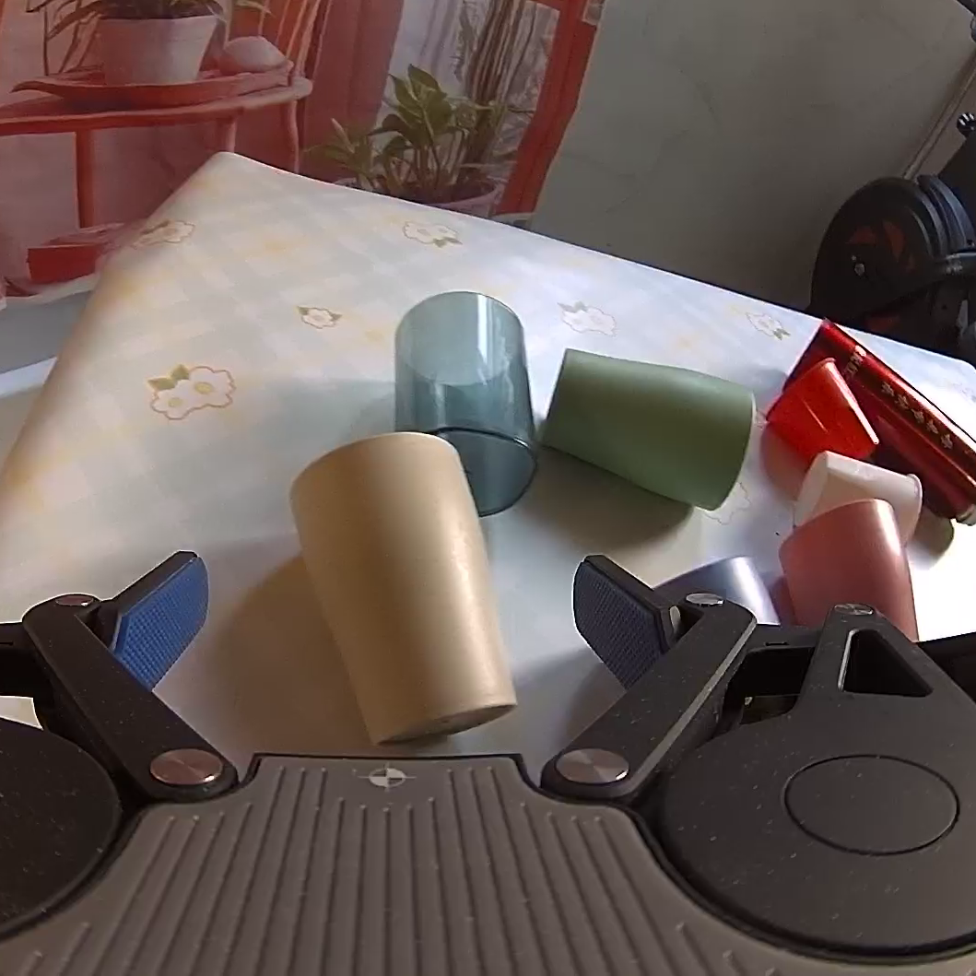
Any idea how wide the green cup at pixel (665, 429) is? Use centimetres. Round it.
Somewhere near 6 cm.
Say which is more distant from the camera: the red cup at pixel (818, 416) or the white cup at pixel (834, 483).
The more distant is the red cup.
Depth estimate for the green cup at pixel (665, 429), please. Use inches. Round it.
Roughly 13 in.
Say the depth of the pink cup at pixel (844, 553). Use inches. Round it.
Roughly 11 in from the viewpoint.
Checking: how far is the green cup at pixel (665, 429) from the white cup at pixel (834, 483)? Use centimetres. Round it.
Roughly 12 cm.
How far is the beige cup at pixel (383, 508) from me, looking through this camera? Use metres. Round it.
It's roughly 0.24 m from the lens.
